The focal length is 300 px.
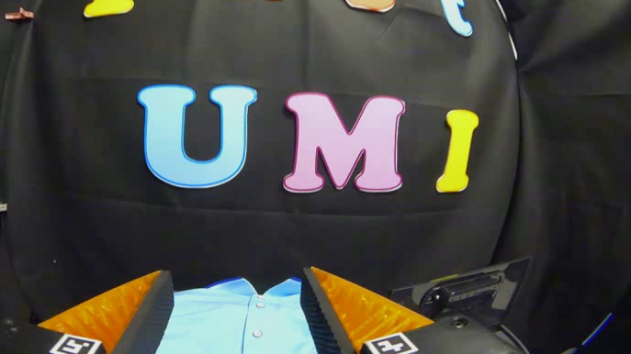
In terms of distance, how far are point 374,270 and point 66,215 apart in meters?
1.040

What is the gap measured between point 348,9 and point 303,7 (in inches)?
6.12

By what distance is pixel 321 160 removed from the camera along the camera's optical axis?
886mm

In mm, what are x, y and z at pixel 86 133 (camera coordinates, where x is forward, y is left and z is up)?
(711, 684, 140)

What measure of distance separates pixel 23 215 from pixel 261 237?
83.4 centimetres

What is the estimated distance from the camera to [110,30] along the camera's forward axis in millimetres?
681

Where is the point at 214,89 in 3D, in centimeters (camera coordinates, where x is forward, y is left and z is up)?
(78.8, 28.1, 28.7)

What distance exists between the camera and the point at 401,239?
0.976 metres

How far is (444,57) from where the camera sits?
95.3 centimetres

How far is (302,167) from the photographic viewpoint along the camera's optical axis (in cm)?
87.3

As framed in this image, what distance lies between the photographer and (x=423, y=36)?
0.927 meters

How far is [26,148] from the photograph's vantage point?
0.643m

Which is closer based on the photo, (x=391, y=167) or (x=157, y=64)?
(x=157, y=64)

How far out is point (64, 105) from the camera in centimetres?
67.8

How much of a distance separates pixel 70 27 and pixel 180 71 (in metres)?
0.487

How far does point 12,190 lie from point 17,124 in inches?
10.62

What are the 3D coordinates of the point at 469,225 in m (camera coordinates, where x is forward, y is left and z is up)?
(1.046, -0.607, -0.221)

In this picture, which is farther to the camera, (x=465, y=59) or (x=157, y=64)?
(x=465, y=59)

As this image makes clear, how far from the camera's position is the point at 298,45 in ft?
2.718

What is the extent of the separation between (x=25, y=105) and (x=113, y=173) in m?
0.448
